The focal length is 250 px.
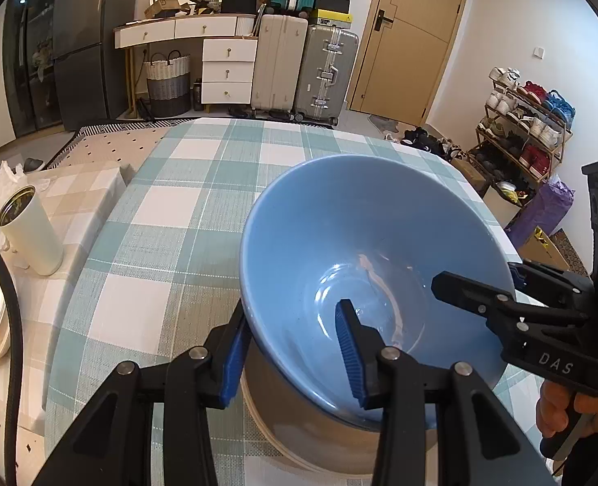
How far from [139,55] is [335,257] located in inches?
99.01

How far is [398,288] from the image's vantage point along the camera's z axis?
0.675 feet

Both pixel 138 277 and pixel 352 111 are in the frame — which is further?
pixel 352 111

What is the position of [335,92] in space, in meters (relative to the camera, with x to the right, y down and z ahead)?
(0.312, -1.259, 1.811)

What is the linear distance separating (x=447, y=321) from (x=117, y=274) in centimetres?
34.2

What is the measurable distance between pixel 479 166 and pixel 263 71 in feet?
6.541

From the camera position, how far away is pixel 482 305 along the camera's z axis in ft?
0.431

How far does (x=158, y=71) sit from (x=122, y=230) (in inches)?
76.70

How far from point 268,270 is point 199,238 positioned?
0.185 meters

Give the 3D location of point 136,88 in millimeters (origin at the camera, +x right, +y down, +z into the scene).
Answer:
(-1529, -1456, 1654)

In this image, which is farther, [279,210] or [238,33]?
[238,33]

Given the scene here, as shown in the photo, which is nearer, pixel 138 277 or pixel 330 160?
pixel 330 160

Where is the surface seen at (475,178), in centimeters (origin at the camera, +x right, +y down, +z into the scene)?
(139.0, -49.9, 156.8)

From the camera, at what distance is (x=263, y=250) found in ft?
0.450

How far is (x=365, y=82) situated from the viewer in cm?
227.7

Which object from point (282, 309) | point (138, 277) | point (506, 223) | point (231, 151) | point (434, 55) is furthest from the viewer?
point (434, 55)

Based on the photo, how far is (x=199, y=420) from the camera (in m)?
0.049

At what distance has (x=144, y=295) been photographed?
0.228 metres

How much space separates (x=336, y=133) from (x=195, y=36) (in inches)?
62.44

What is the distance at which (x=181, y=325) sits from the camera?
218 mm

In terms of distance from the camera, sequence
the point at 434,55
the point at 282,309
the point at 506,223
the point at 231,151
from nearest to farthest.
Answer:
the point at 282,309 < the point at 231,151 < the point at 506,223 < the point at 434,55

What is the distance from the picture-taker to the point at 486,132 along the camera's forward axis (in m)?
1.550

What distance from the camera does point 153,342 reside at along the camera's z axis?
19.8 cm
